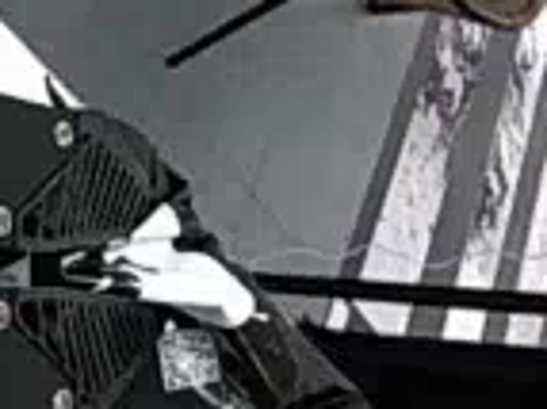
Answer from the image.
depth order the spot at x=319, y=212 vs the spot at x=415, y=196 - farther:
The spot at x=415, y=196
closer one (the spot at x=273, y=150, the spot at x=372, y=227):
The spot at x=273, y=150
the spot at x=219, y=105 camera range:
1.95m
depth difference (the spot at x=499, y=154 farther than the spot at x=162, y=93):
1.81m
d(the spot at x=219, y=105, the spot at x=372, y=227):
0.81m
